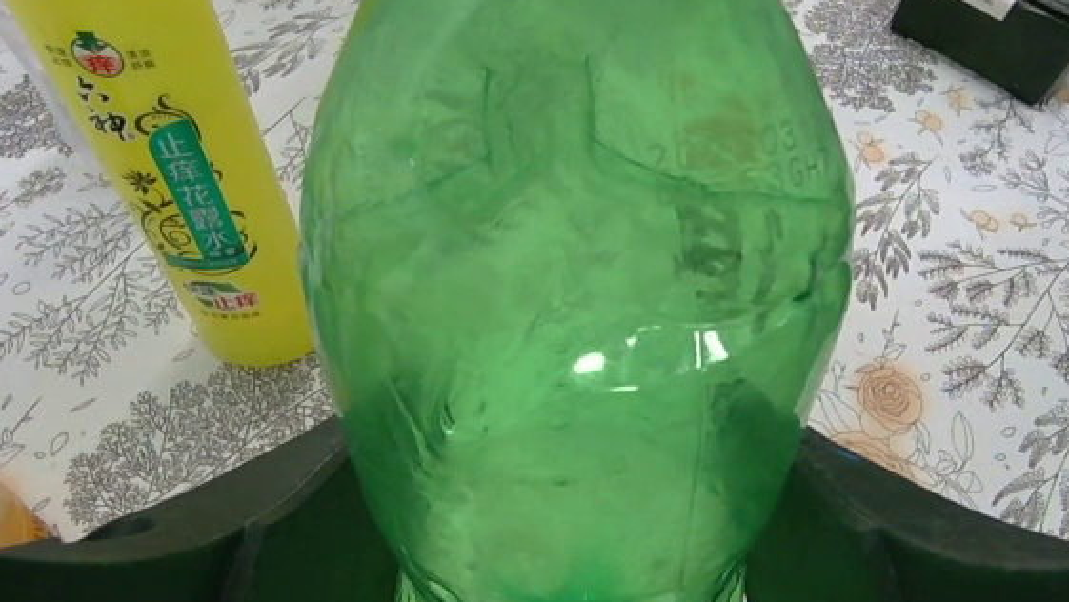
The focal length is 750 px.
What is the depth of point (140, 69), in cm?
17.3
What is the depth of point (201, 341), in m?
0.286
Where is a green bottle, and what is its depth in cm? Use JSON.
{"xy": [580, 195], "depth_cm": 6.5}
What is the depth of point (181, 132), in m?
0.190
